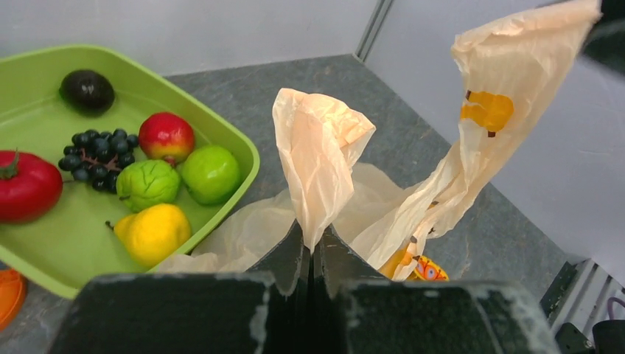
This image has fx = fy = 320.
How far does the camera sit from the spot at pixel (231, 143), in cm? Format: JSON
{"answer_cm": 46.3}

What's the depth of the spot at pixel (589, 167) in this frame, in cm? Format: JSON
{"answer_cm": 59.8}

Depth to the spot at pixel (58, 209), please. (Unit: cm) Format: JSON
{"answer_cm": 38.6}

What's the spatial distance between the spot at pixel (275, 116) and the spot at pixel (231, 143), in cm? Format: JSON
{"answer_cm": 35.7}

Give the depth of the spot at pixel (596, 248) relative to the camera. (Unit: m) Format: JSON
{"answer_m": 0.630}

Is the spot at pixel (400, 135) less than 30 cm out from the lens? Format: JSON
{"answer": false}

